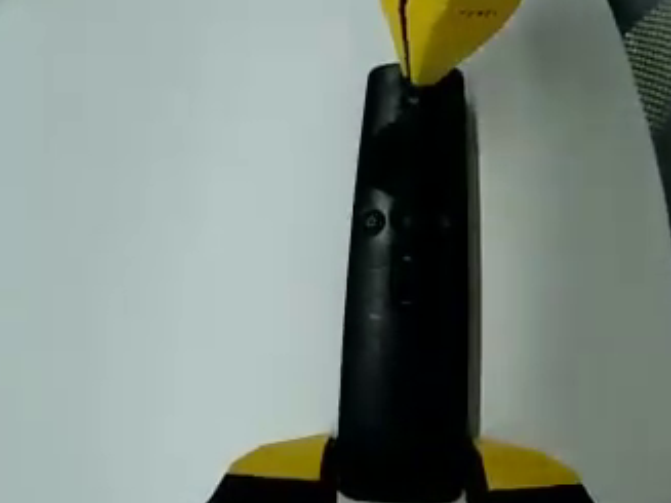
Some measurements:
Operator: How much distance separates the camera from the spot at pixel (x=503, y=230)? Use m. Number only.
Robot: 0.140
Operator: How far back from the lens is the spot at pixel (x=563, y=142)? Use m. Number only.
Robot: 0.145
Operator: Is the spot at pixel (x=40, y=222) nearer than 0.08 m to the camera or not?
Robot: no
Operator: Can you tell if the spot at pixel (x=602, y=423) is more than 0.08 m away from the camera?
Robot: yes
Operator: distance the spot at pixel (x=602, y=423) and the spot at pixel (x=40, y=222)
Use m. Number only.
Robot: 0.255
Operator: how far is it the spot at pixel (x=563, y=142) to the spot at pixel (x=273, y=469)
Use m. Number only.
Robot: 0.147
